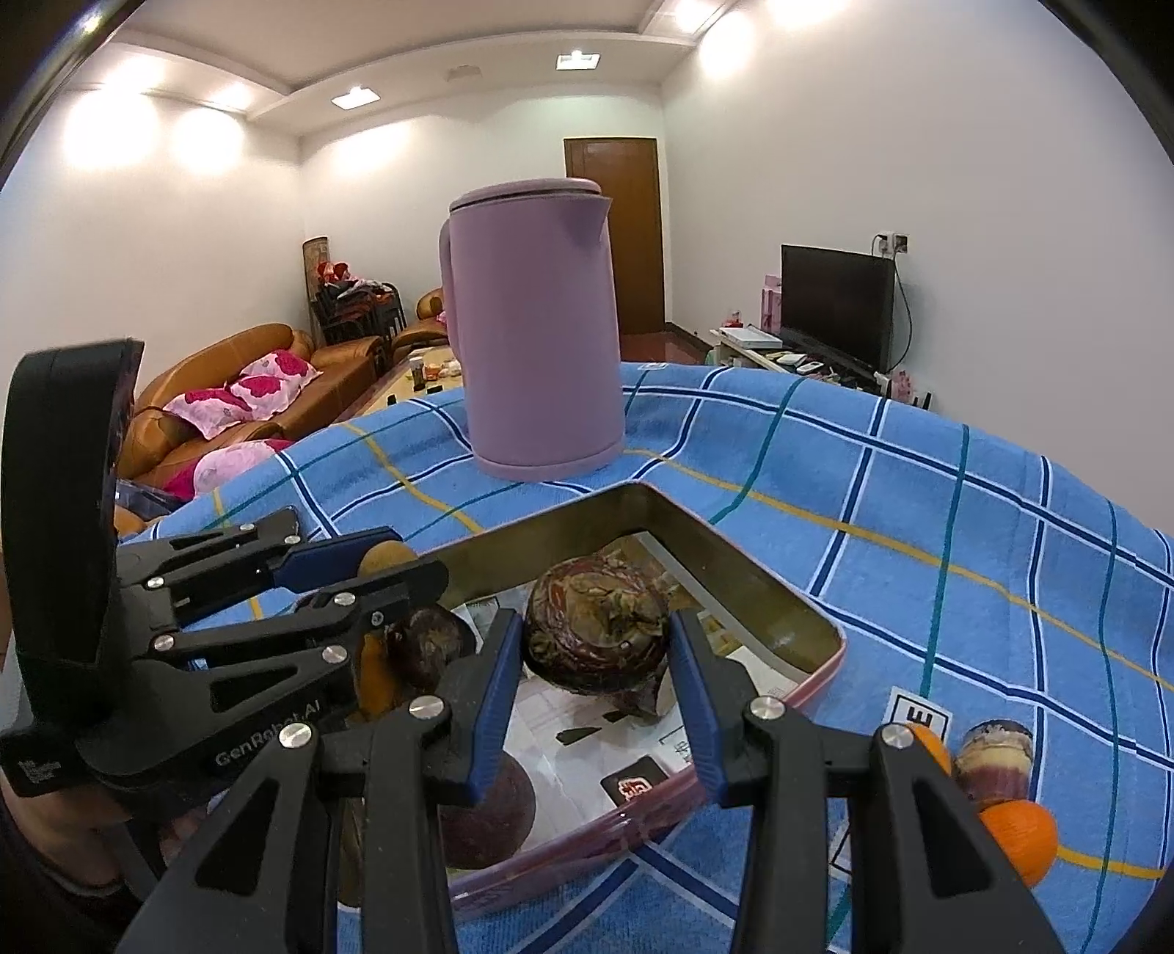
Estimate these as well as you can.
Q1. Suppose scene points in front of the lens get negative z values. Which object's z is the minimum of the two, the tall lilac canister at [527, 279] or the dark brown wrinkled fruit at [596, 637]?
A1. the tall lilac canister

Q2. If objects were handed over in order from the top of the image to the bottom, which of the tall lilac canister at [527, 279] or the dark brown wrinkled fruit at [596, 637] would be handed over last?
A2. the dark brown wrinkled fruit

